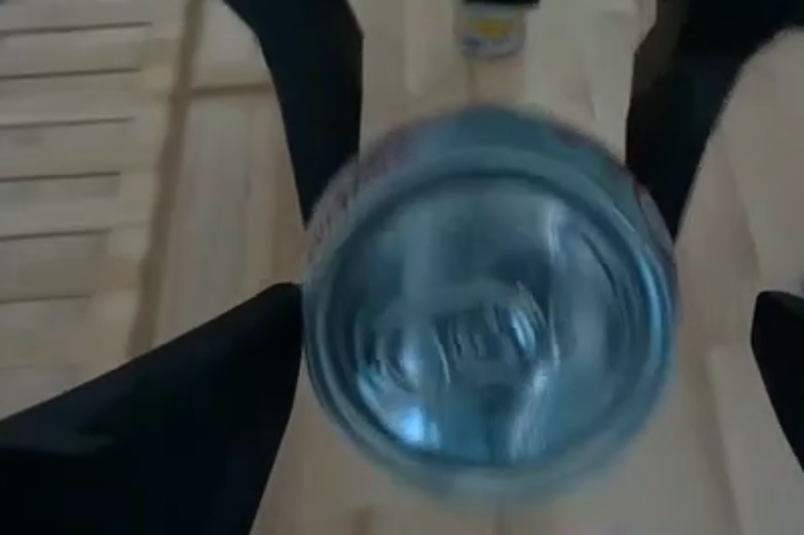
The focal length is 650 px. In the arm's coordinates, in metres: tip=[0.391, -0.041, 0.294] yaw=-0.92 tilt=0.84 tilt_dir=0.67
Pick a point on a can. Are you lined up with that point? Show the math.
Can: pixel (485, 308)
Going straight down, the gripper lands at: (549, 327)
Offset right in the picture ≈ -0.010 m
Offset up in the picture ≈ -0.002 m
Picture right, in the arm's axes = (cos(yaw), sin(yaw)) = (cos(-0.92), sin(-0.92)) = (0.606, -0.796)
Picture up, in the arm's axes = (-sin(yaw), cos(yaw)) = (0.796, 0.606)
Move = offset right * picture right + offset up * picture up = -0.010 * (0.606, -0.796) + (-0.002) * (0.796, 0.606) = (-0.008, 0.007) m
New position = tip + move = (0.391, -0.041) + (-0.008, 0.007) = (0.383, -0.034) m
Length of the move = sqrt((-0.008)^2 + 0.007^2) = 0.011 m
Lined up (within 0.02 m)? 0.011 < 0.02, so yes
